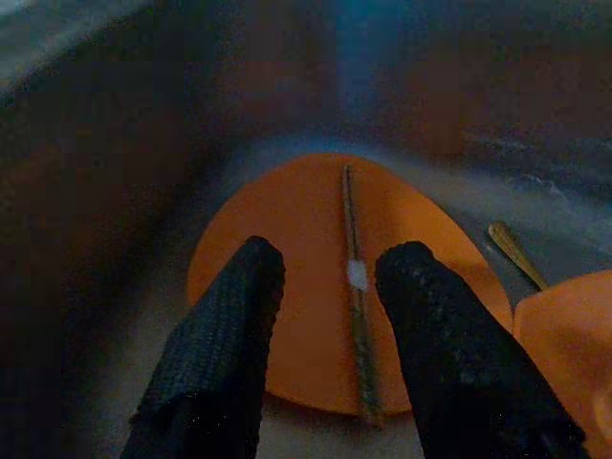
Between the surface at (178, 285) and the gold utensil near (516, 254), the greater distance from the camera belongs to the gold utensil near (516, 254).
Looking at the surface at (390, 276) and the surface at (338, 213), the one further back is the surface at (338, 213).
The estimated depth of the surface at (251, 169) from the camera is 33.0 cm.
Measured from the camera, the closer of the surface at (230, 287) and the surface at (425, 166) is the surface at (230, 287).
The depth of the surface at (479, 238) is 33.4 cm.
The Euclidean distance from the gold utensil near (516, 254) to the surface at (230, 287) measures 30.9 cm.
